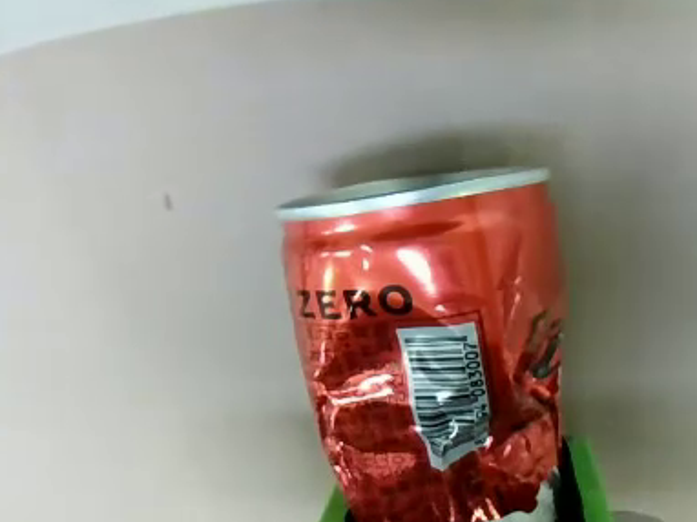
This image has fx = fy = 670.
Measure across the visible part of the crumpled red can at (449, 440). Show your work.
Physical size ≈ 4.4 cm
Edge pixels: (326, 457), (560, 426)
Apparent size = √((560 − 326)² + (457 − 426)²) = 236 px
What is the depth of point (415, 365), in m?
0.109
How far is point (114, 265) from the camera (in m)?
0.157
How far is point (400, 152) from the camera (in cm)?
14.4
